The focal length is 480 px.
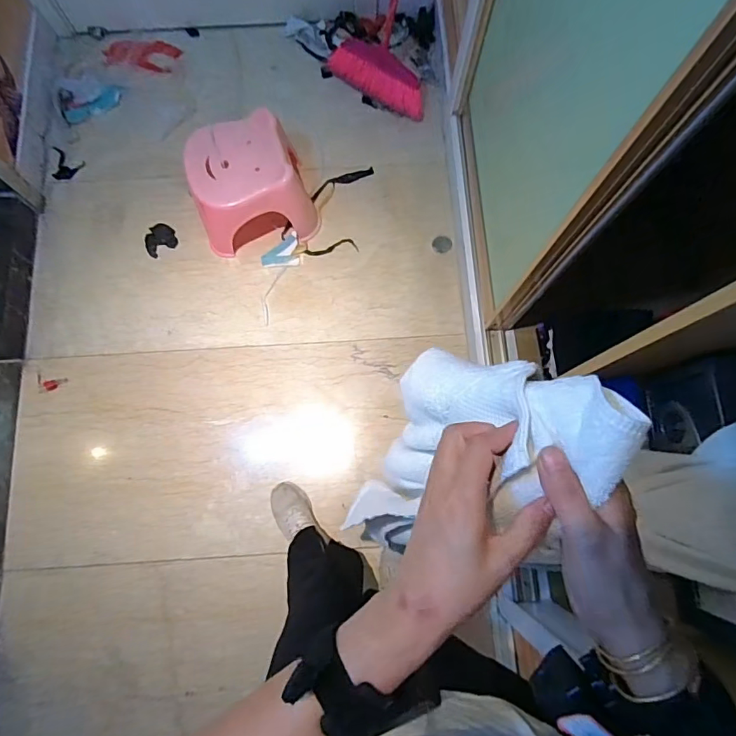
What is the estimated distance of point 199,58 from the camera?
162.4 centimetres

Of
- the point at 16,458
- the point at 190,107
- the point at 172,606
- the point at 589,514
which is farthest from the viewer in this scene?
the point at 190,107

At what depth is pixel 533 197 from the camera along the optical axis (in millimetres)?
1094

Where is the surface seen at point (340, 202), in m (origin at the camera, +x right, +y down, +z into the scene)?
(-0.084, -0.514, 1.500)

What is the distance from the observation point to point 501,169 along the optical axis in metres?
1.208

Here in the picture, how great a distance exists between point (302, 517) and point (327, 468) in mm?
163

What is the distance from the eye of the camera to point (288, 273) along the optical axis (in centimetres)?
143.6

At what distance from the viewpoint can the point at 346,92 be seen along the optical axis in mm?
1602

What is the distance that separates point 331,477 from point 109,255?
95.2cm

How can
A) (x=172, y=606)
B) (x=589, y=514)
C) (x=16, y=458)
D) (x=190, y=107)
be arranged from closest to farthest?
(x=589, y=514)
(x=172, y=606)
(x=16, y=458)
(x=190, y=107)

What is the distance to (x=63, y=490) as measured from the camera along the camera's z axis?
1312mm

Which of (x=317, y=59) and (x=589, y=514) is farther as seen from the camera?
(x=317, y=59)

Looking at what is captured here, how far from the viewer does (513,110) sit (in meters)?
1.119

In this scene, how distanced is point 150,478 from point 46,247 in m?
0.788

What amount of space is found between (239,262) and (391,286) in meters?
0.459

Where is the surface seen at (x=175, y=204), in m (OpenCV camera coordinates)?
(-0.600, -0.509, 1.511)

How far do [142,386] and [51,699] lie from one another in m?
0.818

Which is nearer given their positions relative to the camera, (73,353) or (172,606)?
(172,606)

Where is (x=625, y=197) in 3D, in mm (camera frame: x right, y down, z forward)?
(355, -236, 668)

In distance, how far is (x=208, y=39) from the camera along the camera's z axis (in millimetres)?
1630

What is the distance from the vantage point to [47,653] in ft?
4.035

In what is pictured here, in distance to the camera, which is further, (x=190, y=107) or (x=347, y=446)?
(x=190, y=107)

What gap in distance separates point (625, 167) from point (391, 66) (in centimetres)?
115.6
